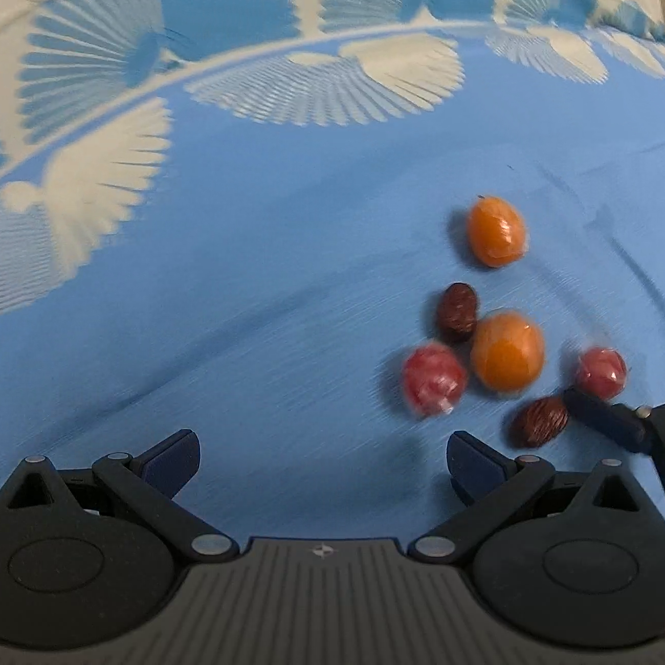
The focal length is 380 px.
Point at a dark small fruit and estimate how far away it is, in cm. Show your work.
Pixel: (458, 306)
Edges: (436, 310), (477, 314)
Span in the image = √((477 - 436)² + (314 - 310)²) = 41 px
Physical span ≈ 2.1 cm
Depth = focal length × physical span / span in the image = 380 × 2.1 / 41 = 19.5 cm
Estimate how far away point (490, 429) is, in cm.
17.1
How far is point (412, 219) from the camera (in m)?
0.218
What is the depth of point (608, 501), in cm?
7.2
